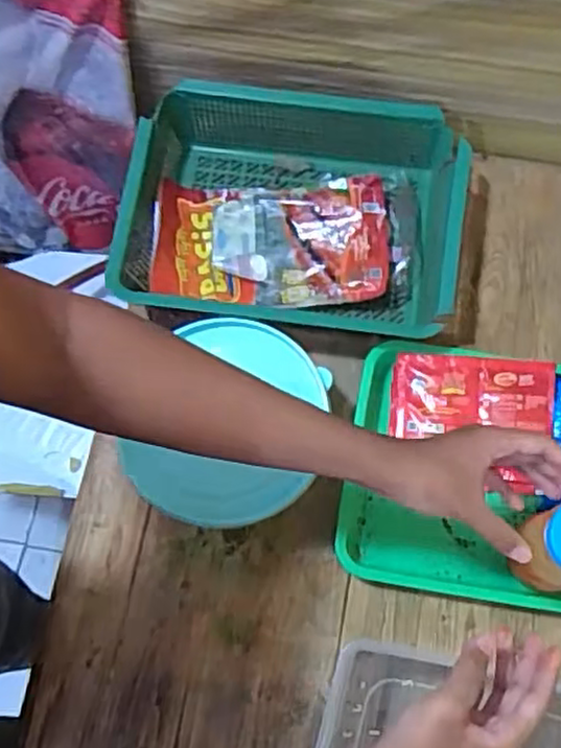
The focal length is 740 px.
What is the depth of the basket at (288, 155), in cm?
82.3
